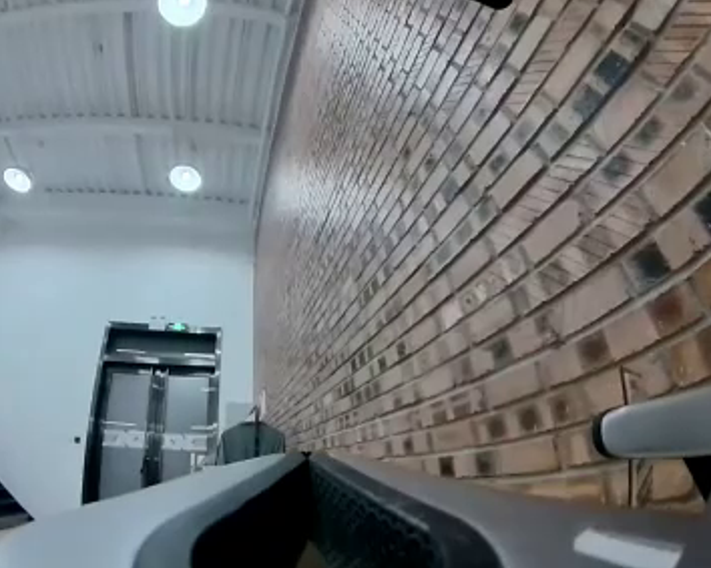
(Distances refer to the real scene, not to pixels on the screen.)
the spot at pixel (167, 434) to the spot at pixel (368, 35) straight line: 4.71 m
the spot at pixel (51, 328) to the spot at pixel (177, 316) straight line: 2.07 m
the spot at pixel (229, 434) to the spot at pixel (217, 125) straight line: 4.59 m
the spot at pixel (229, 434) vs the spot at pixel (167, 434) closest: the spot at pixel (229, 434)
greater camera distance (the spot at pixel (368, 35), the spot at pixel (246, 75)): the spot at pixel (246, 75)
